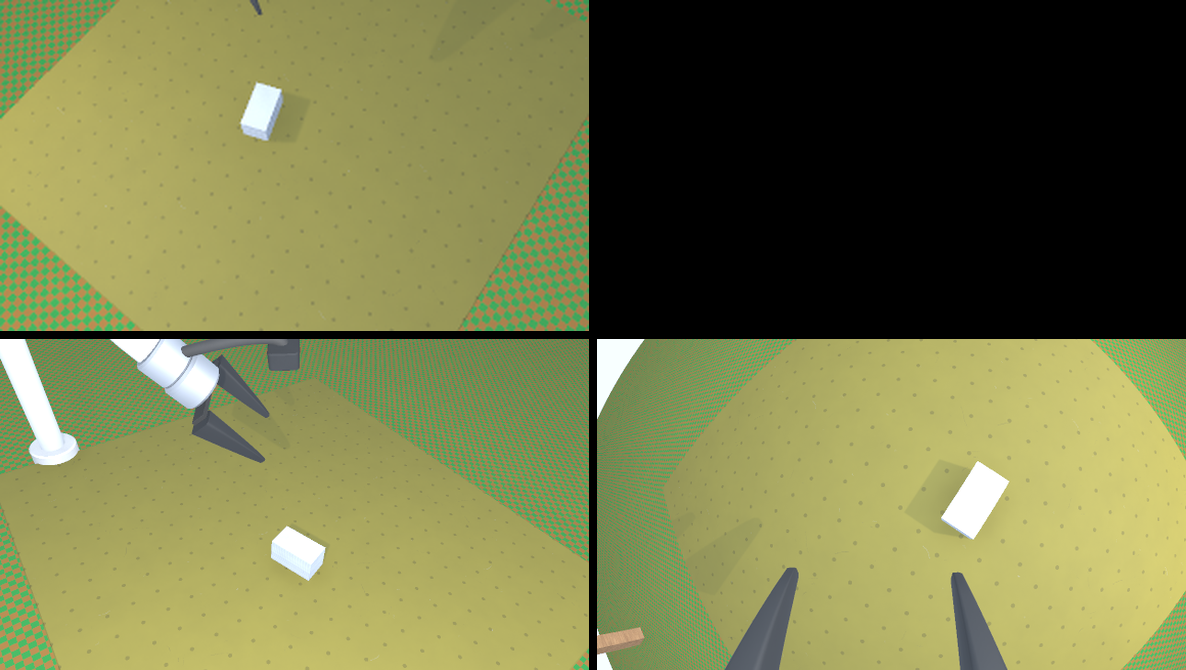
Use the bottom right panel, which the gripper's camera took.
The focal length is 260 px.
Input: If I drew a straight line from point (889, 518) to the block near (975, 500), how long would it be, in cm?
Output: 11.8 cm
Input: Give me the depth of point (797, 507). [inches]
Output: 15.0 in
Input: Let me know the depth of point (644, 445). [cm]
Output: 157.6 cm
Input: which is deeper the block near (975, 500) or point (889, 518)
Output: point (889, 518)
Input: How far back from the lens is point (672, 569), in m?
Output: 1.314 m
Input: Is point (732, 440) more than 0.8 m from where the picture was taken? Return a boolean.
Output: false
